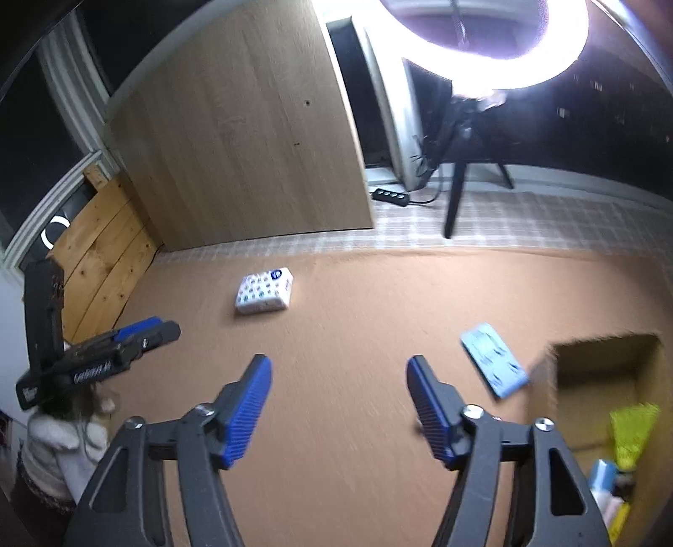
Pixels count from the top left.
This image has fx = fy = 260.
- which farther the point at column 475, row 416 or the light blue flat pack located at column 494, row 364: light blue flat pack located at column 494, row 364
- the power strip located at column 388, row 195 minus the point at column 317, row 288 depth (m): 0.070
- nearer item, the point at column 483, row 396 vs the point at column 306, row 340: point at column 483, row 396
